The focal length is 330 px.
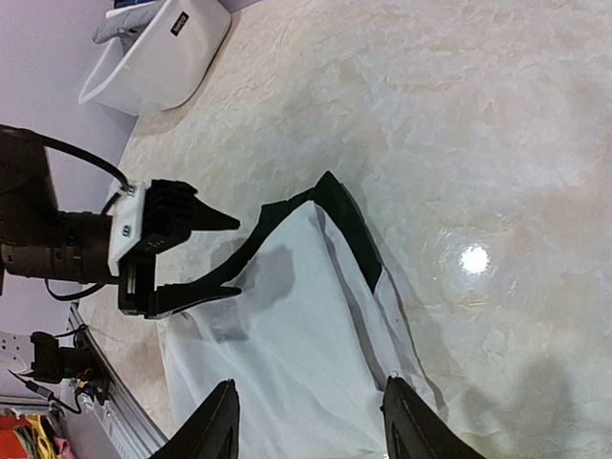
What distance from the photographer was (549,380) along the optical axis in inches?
6.19

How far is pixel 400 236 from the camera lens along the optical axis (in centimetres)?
24.8

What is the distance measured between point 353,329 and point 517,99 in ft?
0.73

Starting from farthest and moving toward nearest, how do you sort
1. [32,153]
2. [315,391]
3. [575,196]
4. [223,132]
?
[223,132]
[315,391]
[575,196]
[32,153]

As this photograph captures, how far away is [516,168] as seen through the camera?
0.21 meters

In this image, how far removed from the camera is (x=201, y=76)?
0.50 m

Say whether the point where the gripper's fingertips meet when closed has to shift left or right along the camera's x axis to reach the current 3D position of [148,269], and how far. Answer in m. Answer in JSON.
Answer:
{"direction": "left", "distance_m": 0.122}

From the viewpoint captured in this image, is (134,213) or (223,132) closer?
(134,213)

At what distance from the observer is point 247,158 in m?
0.38

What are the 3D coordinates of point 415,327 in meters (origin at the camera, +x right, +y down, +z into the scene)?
(0.079, 0.072, 0.222)

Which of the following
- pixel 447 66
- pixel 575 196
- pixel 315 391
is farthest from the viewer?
pixel 447 66

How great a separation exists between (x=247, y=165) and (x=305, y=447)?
29.9 cm

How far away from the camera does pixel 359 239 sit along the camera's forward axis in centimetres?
25.9

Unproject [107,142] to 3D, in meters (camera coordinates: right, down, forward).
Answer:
(-0.470, -0.203, 0.651)

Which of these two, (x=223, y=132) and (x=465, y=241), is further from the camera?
(x=223, y=132)

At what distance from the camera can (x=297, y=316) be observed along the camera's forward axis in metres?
0.25

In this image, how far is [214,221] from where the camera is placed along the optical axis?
0.28 m

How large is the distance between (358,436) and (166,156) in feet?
1.61

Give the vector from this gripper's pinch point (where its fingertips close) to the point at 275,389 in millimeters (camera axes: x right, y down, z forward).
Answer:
(-27, 80, 153)

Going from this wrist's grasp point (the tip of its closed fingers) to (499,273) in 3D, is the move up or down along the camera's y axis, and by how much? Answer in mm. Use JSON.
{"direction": "up", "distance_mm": 22}

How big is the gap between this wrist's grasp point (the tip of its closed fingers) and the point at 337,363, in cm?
13.7

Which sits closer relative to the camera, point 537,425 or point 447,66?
point 537,425

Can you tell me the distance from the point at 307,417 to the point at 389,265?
0.14m

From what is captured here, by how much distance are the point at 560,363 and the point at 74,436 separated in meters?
0.91

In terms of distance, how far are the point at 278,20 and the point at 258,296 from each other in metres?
0.41

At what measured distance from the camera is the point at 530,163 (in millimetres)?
200

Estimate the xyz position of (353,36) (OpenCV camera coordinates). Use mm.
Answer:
(54, -225, 336)
